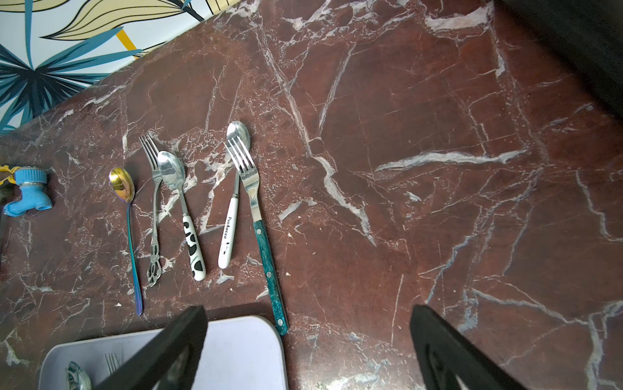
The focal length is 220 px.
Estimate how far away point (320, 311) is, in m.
0.226
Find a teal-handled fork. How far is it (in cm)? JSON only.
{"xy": [238, 152], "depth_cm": 28.7}
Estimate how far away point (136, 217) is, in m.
0.336
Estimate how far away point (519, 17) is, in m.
0.223
